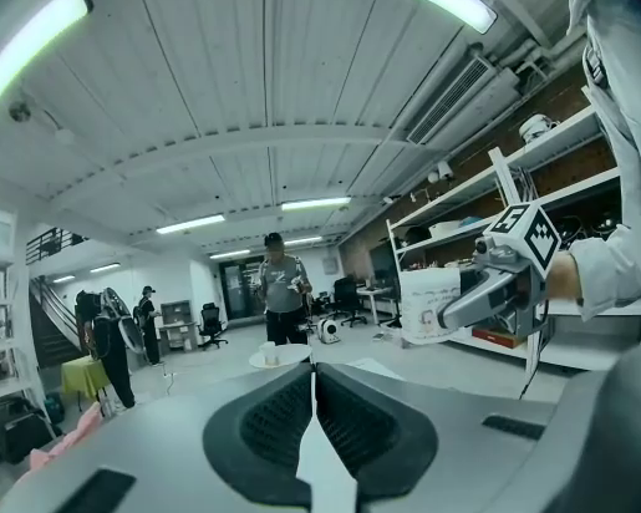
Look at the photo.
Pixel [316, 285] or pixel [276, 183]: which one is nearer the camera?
pixel [276, 183]
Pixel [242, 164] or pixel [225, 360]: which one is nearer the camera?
pixel [242, 164]
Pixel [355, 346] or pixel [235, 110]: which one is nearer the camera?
pixel [235, 110]
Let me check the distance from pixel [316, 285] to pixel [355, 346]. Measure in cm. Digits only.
271
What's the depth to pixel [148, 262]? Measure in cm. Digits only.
408
